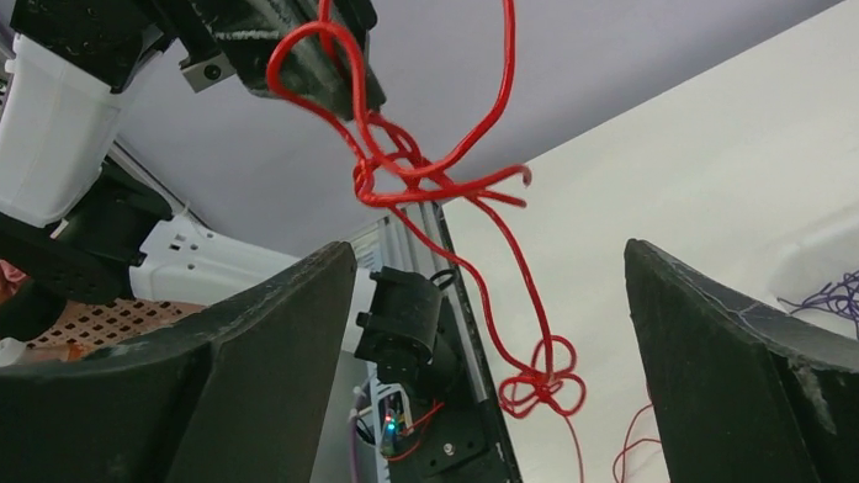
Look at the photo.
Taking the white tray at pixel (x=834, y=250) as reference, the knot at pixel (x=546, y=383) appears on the left side in the photo.
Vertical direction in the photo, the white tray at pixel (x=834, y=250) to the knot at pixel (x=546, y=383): down.
